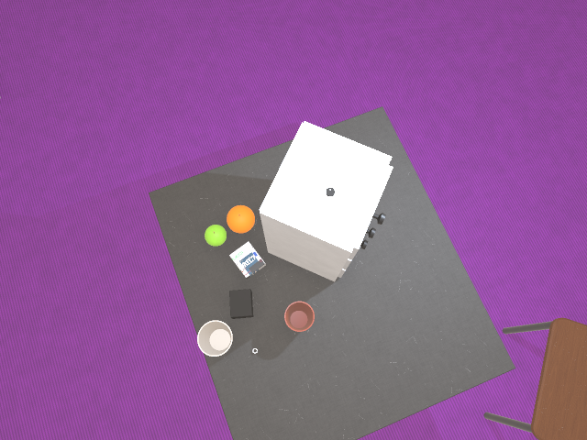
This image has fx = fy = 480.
Q: From the camera's point of view, is the box @ (x=241, y=303) or the surface at (x=271, y=229) farther away? Use a full sentence.
A: Ranking the surface at (x=271, y=229) and the box @ (x=241, y=303) by depth, the farther comes out as the box @ (x=241, y=303).
Q: How much distance separates the camera from the surface at (x=376, y=170)? (in feet) Use a full sentence.
A: The surface at (x=376, y=170) appears at a camera distance of 3.4 ft.
Q: Next: depth of the cup @ (x=299, y=316) minus depth of the surface at (x=286, y=170). (in feet) Use a full sentence.
A: The depth of the cup @ (x=299, y=316) exceeds that of the surface at (x=286, y=170) by 1.0 ft.
Q: Estimate how far the box @ (x=241, y=303) lies from the cup @ (x=299, y=316) in the physical scene. (in feet) Use a full sentence.
A: The vector from the cup @ (x=299, y=316) to the box @ (x=241, y=303) has a length of 0.5 ft.
Q: Does the camera see the surface at (x=543, y=91) from a shorter distance than the surface at (x=244, y=208)? (yes/no)
A: no
Q: Work out how far the surface at (x=282, y=246) is from the surface at (x=244, y=208). (in feet) Use a full sentence.
A: The distance separating the surface at (x=282, y=246) and the surface at (x=244, y=208) is roughly 0.7 ft.
